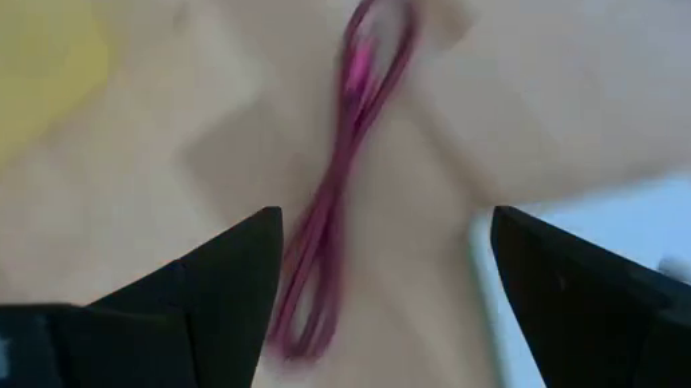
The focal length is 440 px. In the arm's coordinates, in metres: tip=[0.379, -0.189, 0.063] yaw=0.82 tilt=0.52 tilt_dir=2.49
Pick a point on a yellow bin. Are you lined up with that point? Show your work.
Yellow bin: at (14, 46)
Where the gripper would land: (386, 226)
Offset right in the picture ≈ -0.166 m
Offset up in the picture ≈ 0.079 m
Picture right, in the arm's axes = (cos(yaw), sin(yaw)) = (cos(0.82), sin(0.82)) = (0.682, 0.731)
Picture up, in the arm's axes = (-sin(yaw), cos(yaw)) = (-0.731, 0.682)
Move = offset right × picture right + offset up × picture up = -0.166 × (0.682, 0.731) + 0.079 × (-0.731, 0.682) = (-0.171, -0.067) m
Target = tip + move = (0.379, -0.189) + (-0.171, -0.067) = (0.208, -0.256) m
Length of the move = √((-0.171)² + (-0.067)²) = 0.184 m
Lined up (within 0.02 m)? 0.184 ≥ 0.02, so no
